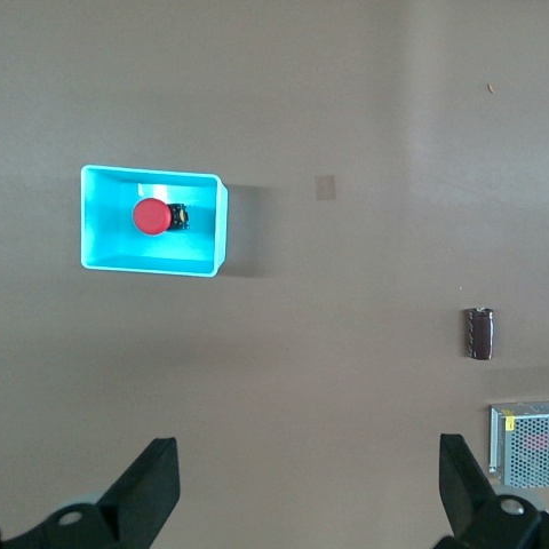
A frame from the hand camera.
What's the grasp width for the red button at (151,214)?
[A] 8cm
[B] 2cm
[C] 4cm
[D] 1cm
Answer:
C
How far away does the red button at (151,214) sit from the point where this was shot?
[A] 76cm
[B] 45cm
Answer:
B
